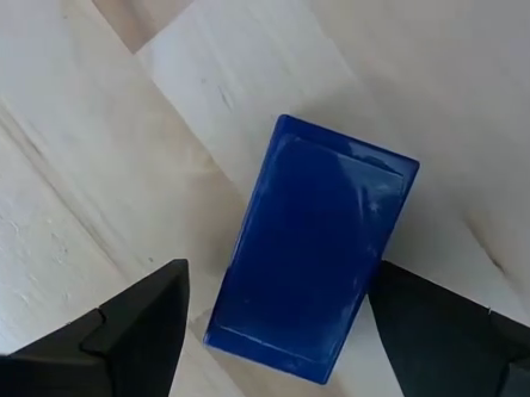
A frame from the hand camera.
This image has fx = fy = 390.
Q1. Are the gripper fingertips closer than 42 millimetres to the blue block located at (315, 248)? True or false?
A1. True.

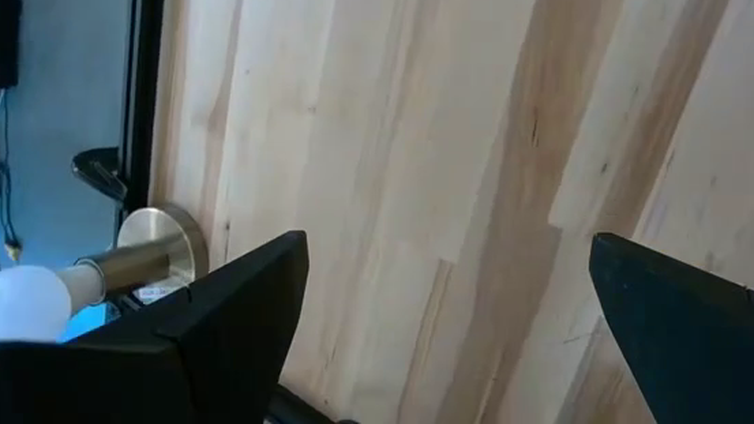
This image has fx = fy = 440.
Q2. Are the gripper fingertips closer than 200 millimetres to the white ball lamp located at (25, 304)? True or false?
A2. False.

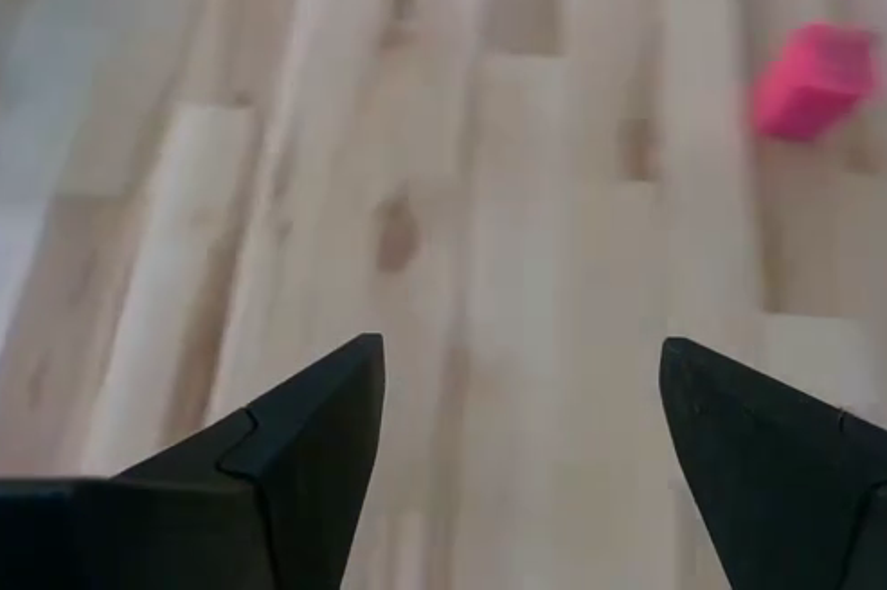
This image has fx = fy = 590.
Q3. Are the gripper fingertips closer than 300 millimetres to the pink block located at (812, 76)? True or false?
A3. True.

